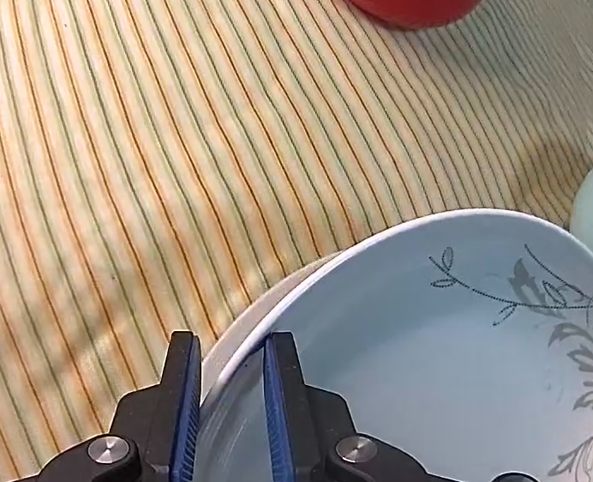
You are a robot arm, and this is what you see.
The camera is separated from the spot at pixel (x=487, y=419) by one hundred sixty-nine millimetres.
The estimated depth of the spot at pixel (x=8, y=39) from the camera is two hundred two millimetres.
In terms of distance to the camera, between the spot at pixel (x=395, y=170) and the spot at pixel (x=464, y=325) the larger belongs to the spot at pixel (x=395, y=170).
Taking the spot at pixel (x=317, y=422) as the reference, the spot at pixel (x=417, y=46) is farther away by one hundred ninety-five millimetres.
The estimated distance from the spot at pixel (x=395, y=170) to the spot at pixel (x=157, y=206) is one hundred fourteen millimetres.
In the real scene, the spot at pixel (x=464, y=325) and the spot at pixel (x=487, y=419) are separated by thirty-six millimetres, point to point.
